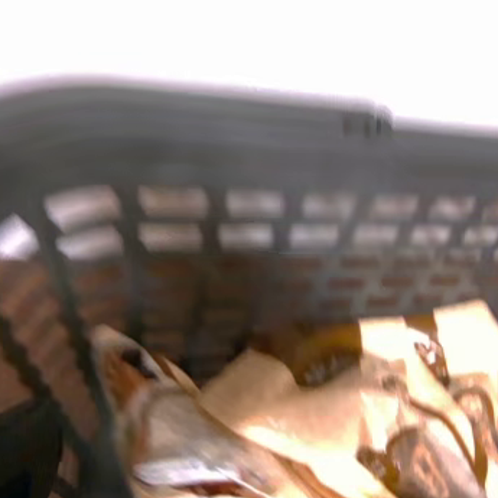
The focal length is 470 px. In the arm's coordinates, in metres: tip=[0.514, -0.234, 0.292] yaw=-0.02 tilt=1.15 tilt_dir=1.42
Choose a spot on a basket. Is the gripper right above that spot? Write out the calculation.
Basket: pixel (188, 218)
Going straight down, the gripper lands at: (257, 451)
Error right in the picture: about -0.024 m
Error up in the picture: about 0.112 m
Picture right, in the arm's axes = (cos(yaw), sin(yaw)) = (cos(-0.02), sin(-0.02)) = (1.000, -0.020)
Picture up, in the arm's axes = (-sin(yaw), cos(yaw)) = (0.020, 1.000)
Move = error right * picture right + error up * picture up = -0.024 * (1.000, -0.020) + 0.112 * (0.020, 1.000) = (-0.022, 0.112) m
Target = tip + move = (0.514, -0.234) + (-0.022, 0.112) = (0.492, -0.122) m
Distance to move = sqrt((-0.022)^2 + 0.112^2) = 0.114 m
Lined up (within 0.02 m)? 0.114 >= 0.02, so no
